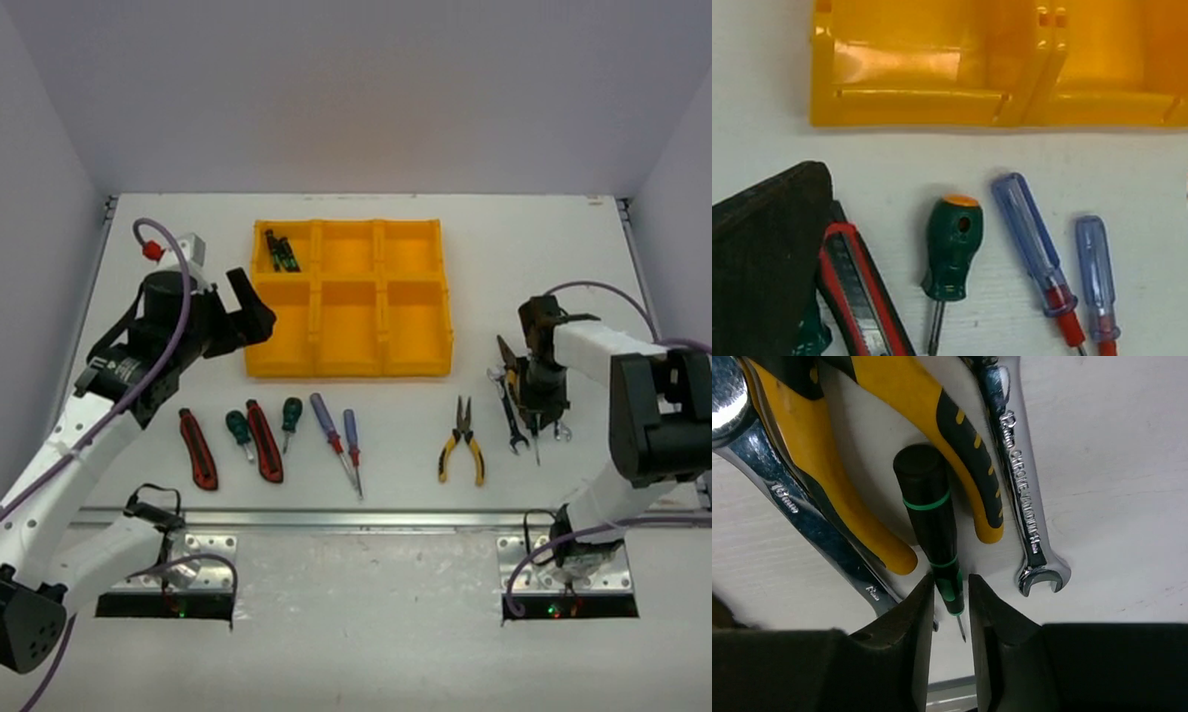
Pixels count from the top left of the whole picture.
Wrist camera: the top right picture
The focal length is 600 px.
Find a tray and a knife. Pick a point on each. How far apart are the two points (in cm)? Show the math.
Tray: at (1043, 15), depth ~ 31.9 cm
Knife: at (869, 337), depth ~ 32.9 cm
Gap in the image plane ~ 20.0 cm
Depth gap = 32.9 - 31.9 = 1.0 cm
Total distance = sqrt(gap in the image plane**2 + depth gap**2) = sqrt(20.0**2 + 1.0**2) = 20.0 cm
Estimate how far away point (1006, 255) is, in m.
0.382
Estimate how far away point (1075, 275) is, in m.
0.399
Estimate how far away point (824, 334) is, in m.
0.316
